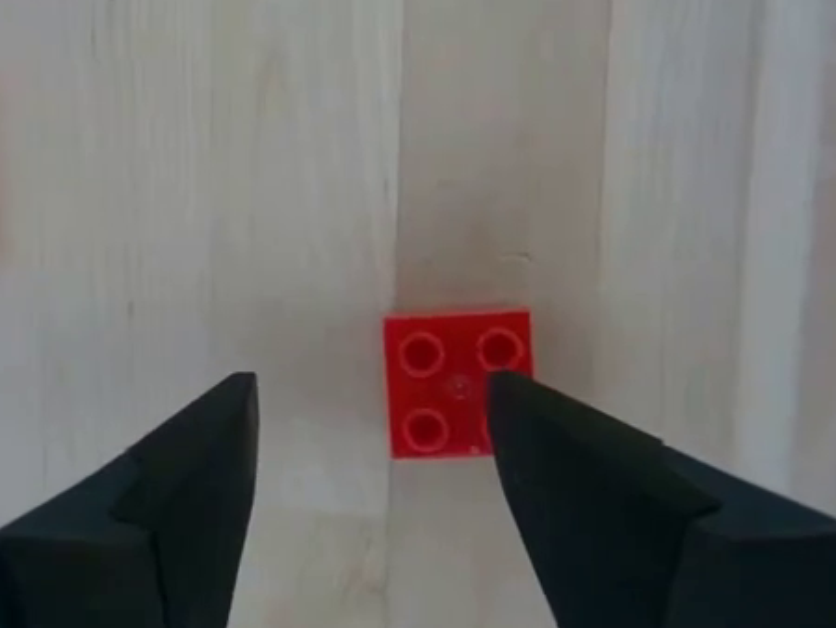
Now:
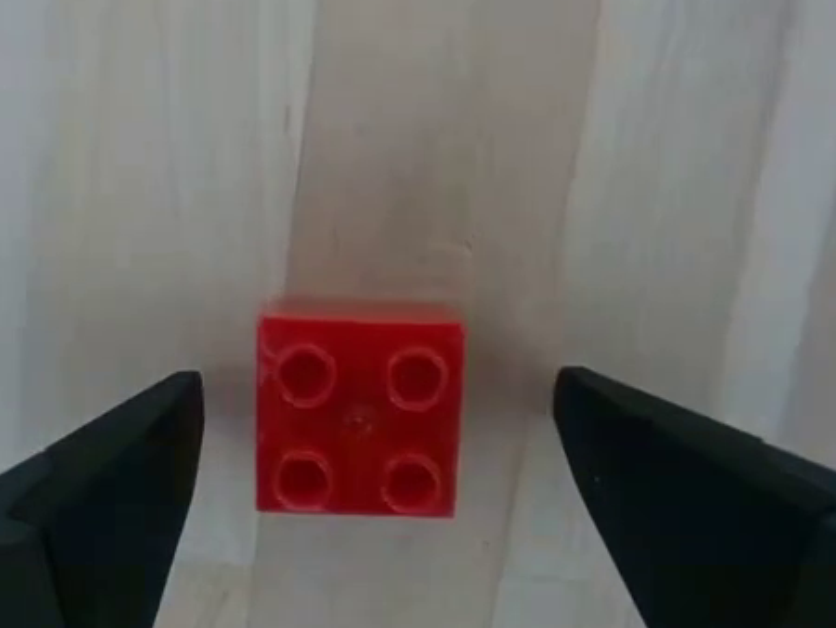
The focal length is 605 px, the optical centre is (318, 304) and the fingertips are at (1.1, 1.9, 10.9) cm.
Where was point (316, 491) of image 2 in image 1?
[436, 438]
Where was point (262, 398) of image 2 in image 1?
[391, 373]
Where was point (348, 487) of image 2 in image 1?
[458, 434]
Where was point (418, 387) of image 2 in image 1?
[501, 356]
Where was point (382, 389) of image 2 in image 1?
[476, 360]
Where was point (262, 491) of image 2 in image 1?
[395, 441]
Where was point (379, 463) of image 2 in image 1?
[479, 414]
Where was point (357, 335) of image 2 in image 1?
[454, 323]
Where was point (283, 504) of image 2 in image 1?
[412, 450]
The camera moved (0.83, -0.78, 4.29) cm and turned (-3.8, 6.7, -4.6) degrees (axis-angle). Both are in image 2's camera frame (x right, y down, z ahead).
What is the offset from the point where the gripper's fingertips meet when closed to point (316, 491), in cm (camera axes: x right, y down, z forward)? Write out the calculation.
Match in image 1: (436, 438)
Lens distortion: small
Without the rotation = (436, 438) rotated by (3.8, -6.7, 4.6) degrees = (354, 401)
Shift in y = 401 - 491 = -90 px
Pixels from centre = 401 - 304 = 97 px
Depth = (focal length · move down - pixels from centre · move ahead) / shift = (605 · (-0.78) - 97 · 4.29) / (-90) = (-471.9 - 416.13) / (-90) = -888.03 / (-90) = 9.9 cm
Right of the camera = (x - centre x) · depth / focal length = (316 - 318) · 9.9 / 605 = 0.0 cm
Down from the camera = (y - centre y) · depth / focal length = (491 - 304) · 9.9 / 605 = 3.1 cm
Offset = (right, down, depth) - fingertips = (0.0, 3.1, 9.9) - (1.1, 1.9, 10.9) = (-1.1, 1.2, -1.0) cm
Would closing now pinch that exact spot? yes
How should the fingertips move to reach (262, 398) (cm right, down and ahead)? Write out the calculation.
Match in image 1: (391, 373)
Lens distortion: small
Without the rotation = (391, 373) rotated by (3.8, -6.7, 4.6) degrees = (316, 335)
Shift in y = 335 - 398 = -63 px
Pixels from centre = 335 - 304 = 31 px
Depth = (focal length · move down - pixels from centre · move ahead) / shift = (605 · (-0.78) - 31 · 4.29) / (-63) = (-471.9 - 132.99) / (-63) = -604.89 / (-63) = 9.6 cm
Right of the camera = (x - centre x) · depth / focal length = (262 - 318) · 9.6 / 605 = -0.9 cm
Down from the camera = (y - centre y) · depth / focal length = (398 - 304) · 9.6 / 605 = 1.5 cm
Offset = (right, down, depth) - fingertips = (-0.9, 1.5, 9.6) - (1.1, 1.9, 10.9) = (-2.0, -0.4, -1.3) cm
Would closing now pinch that exact spot? yes
